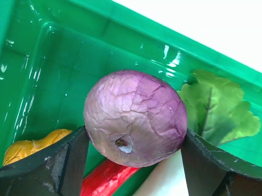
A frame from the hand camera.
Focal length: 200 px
To grasp the purple onion located at 135,114, the gripper must open about 6.9 cm.
When the red chili located at 104,179 and the purple onion located at 135,114 are compared by camera distance, the farther is the red chili.
From where the picture was taken, the green leaf located at 218,108 is about 18.9 cm away.
